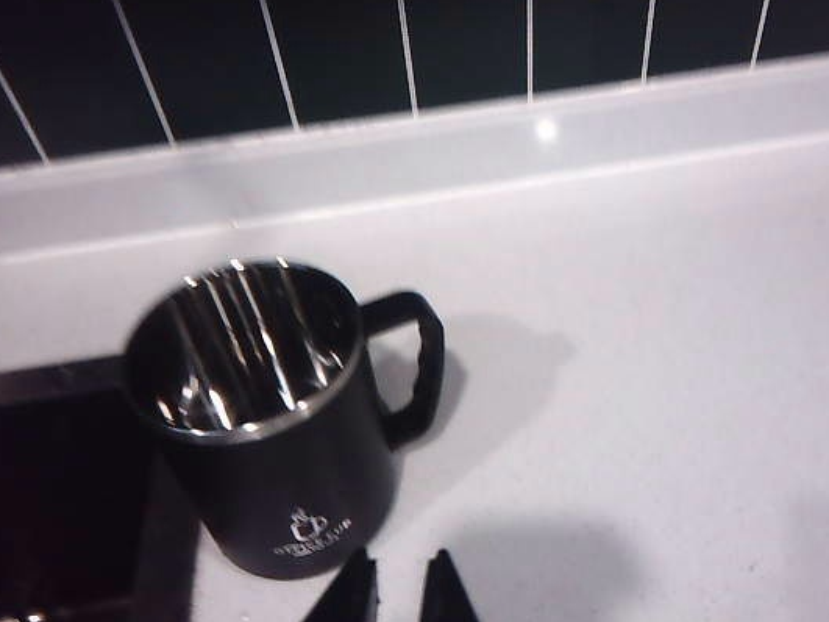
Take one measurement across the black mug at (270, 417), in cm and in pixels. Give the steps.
Real size ≈ 12.7 cm
Opposite edges: (234, 562), (308, 268)
Apparent size = √((308 − 234)² + (562 − 268)²) = 303 px
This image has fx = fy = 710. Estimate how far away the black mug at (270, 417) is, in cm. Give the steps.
Distance = focal length × real size ÷ apparent size = 710 × 12.7 ÷ 303 = 29.8 cm
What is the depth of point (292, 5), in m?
0.404
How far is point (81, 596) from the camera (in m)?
0.460
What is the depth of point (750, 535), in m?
0.308
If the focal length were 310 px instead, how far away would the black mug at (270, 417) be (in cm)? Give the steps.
Distance = focal length × real size ÷ apparent size = 310 × 12.7 ÷ 303 = 13.0 cm
